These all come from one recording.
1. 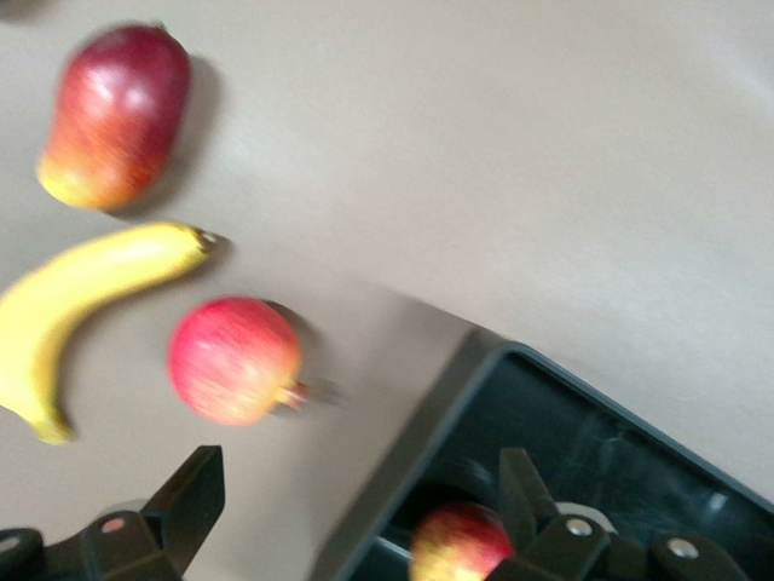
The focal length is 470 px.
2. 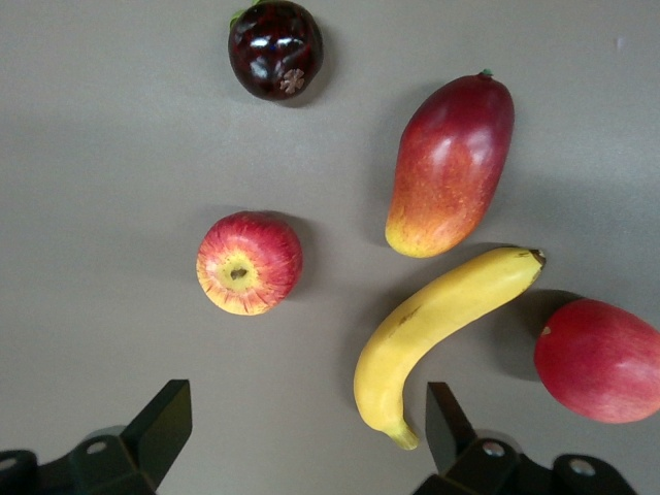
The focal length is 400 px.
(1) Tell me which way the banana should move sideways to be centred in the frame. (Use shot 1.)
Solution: right
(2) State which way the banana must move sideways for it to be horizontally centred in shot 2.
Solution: left
